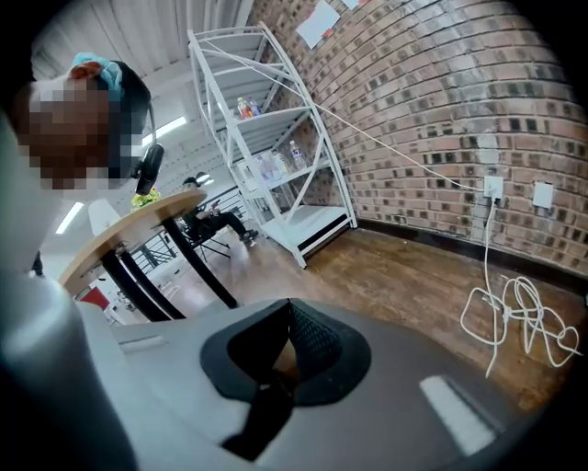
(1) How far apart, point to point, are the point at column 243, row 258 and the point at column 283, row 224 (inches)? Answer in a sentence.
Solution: The vector from the point at column 243, row 258 to the point at column 283, row 224 has a length of 32.6 in.
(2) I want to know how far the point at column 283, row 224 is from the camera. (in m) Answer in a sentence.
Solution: Relative to the camera, the point at column 283, row 224 sits at a depth of 0.786 m.
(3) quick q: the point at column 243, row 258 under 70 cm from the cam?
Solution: no
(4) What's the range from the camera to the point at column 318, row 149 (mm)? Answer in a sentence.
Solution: The point at column 318, row 149 has a depth from the camera of 790 mm.
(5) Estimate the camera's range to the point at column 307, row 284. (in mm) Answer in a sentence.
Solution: From the lens, the point at column 307, row 284 is about 761 mm away.
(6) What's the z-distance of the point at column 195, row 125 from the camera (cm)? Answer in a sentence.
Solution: The camera sees the point at column 195, row 125 at a depth of 229.6 cm.
